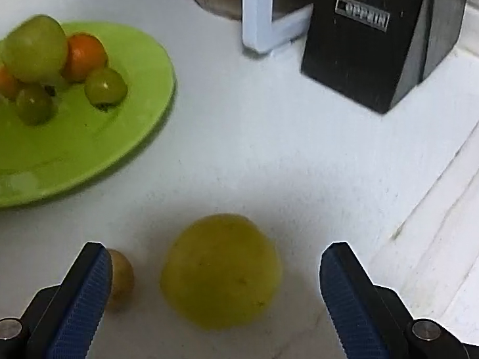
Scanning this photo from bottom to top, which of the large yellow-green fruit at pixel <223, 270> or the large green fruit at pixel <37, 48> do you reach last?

The large green fruit.

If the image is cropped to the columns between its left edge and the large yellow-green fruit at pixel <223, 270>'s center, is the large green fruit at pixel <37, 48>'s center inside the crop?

Yes.

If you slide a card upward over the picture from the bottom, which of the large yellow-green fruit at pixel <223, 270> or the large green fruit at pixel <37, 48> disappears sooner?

The large yellow-green fruit.

